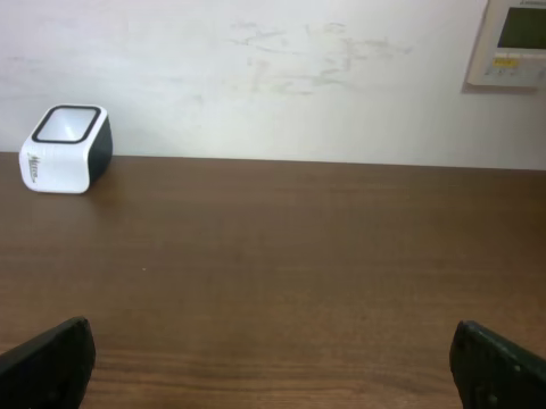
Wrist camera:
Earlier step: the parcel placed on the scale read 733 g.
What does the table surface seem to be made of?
Wood or wood-look laminate
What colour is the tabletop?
The tabletop is dark brown.
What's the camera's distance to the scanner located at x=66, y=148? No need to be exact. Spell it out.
four hundred seventy-six millimetres
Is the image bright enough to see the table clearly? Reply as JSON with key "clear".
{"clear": true}
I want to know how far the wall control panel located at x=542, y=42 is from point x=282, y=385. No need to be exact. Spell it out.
six hundred twenty-one millimetres
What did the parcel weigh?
The parcel weighed 733 g.
